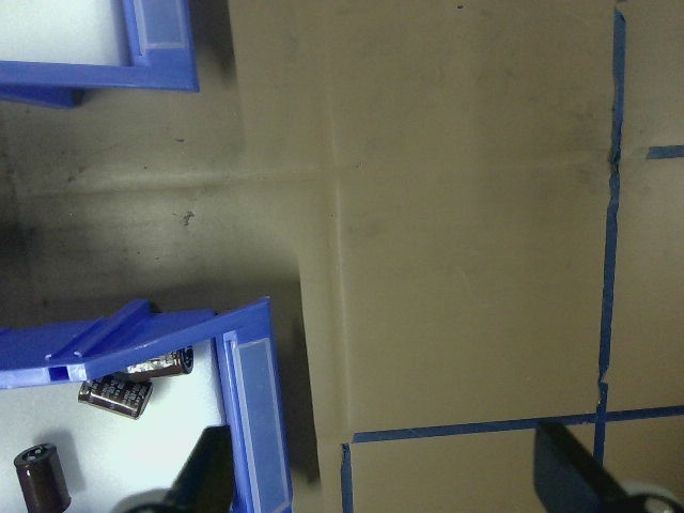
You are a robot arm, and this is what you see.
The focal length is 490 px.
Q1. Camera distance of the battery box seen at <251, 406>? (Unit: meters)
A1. 0.354

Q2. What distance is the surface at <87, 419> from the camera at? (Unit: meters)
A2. 0.420

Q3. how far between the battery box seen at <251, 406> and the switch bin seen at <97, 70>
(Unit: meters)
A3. 0.241

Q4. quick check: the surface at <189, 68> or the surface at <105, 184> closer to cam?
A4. surface at <189, 68>

